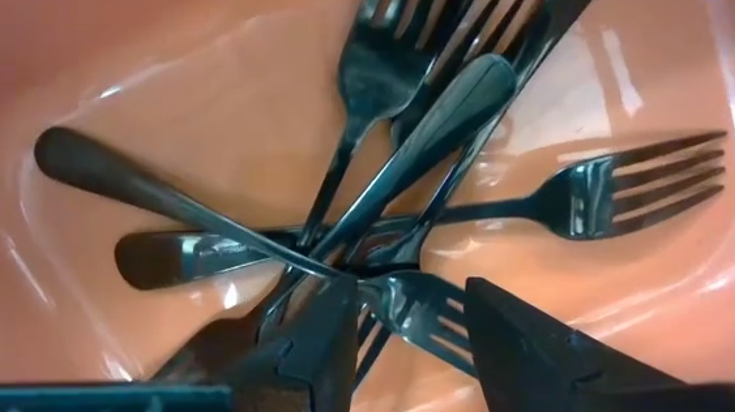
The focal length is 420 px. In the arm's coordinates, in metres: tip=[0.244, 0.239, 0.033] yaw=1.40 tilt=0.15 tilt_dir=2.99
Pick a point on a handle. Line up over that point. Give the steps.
Handle: pixel (76, 159)
Where the gripper would land: (406, 263)
Error right in the picture ≈ -0.105 m
Error up in the picture ≈ 0.034 m
Picture right, in the arm's axes = (cos(yaw), sin(yaw)) = (cos(1.40), sin(1.40)) = (0.170, 0.985)
Picture up, in the arm's axes = (-sin(yaw), cos(yaw)) = (-0.985, 0.170)
Move = error right × picture right + error up × picture up = -0.105 × (0.170, 0.985) + 0.034 × (-0.985, 0.170) = (-0.051, -0.098) m
New position = tip + move = (0.244, 0.239) + (-0.051, -0.098) = (0.193, 0.141) m
Distance to move = √((-0.051)² + (-0.098)²) = 0.110 m
Lined up already (within 0.02 m)? 0.110 ≥ 0.02, so no
